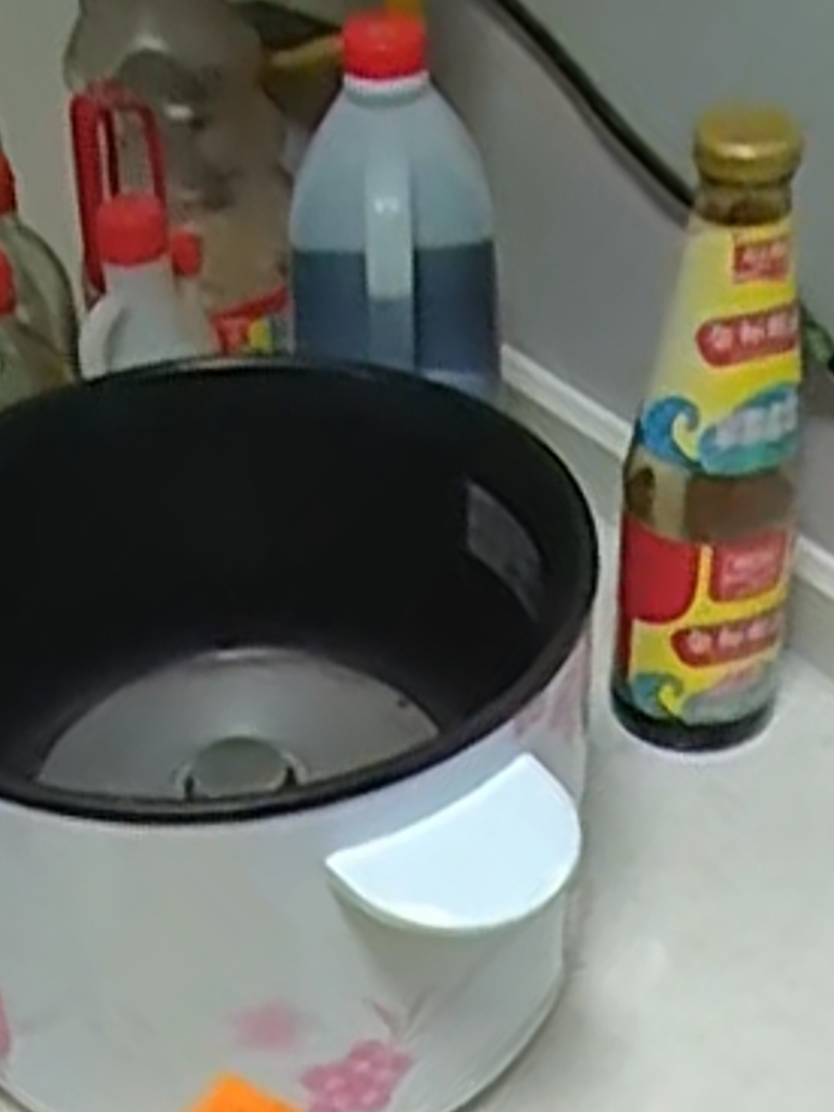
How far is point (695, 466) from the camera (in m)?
0.72
